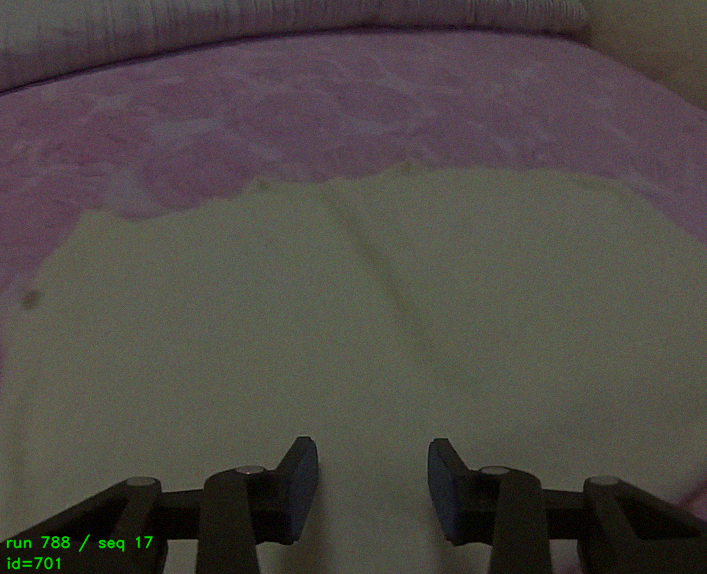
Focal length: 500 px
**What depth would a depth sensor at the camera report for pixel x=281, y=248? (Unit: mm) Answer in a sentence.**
That's 280mm.

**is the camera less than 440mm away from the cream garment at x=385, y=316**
yes

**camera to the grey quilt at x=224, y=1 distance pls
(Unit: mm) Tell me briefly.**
Looks like 671mm.

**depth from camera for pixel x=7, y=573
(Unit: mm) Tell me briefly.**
52mm.

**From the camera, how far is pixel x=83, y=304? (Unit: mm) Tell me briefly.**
About 242mm.

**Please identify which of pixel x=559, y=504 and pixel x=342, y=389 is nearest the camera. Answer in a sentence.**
The nearer one is pixel x=559, y=504.

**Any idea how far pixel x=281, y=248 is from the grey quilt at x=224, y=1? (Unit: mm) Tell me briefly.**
602mm or so.

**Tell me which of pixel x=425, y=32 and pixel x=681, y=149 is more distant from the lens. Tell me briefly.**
Probably pixel x=425, y=32.

